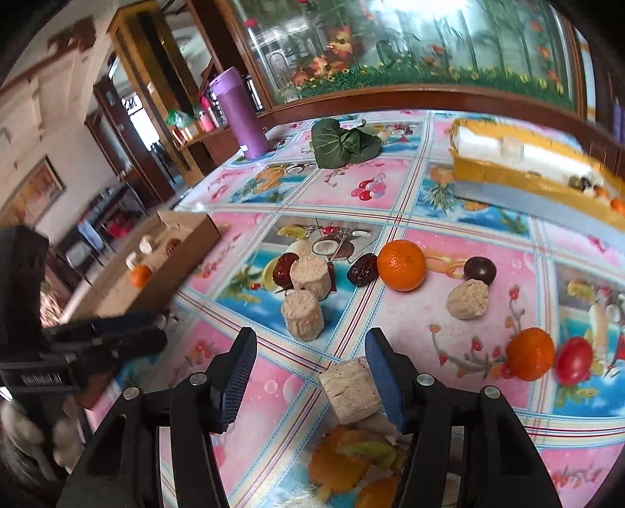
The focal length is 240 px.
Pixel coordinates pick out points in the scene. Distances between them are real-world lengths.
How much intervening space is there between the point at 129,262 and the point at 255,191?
252 millimetres

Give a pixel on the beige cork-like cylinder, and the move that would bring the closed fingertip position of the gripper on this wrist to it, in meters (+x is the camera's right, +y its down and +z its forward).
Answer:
(349, 392), offset (0.020, 0.029, -0.014)

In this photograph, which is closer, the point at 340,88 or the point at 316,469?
the point at 316,469

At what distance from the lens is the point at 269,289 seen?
207 millimetres

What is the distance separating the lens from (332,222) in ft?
0.785

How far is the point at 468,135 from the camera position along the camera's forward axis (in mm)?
263

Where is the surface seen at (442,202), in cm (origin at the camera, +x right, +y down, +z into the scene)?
(13.6, -6.8, 21.0)

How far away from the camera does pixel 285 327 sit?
176mm

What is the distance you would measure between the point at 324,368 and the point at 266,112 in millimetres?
1560

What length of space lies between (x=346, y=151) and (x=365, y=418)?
331 millimetres

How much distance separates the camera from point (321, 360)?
0.493 ft

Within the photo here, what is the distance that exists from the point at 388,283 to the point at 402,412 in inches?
4.09

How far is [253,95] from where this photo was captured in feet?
4.203

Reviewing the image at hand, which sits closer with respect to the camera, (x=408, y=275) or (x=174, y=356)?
(x=408, y=275)

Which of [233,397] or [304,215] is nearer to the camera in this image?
[233,397]

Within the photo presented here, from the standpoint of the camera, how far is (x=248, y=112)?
41.5 cm

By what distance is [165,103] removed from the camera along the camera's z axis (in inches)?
55.99

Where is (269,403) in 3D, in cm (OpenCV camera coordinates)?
(-2.6, 8.8, 13.9)
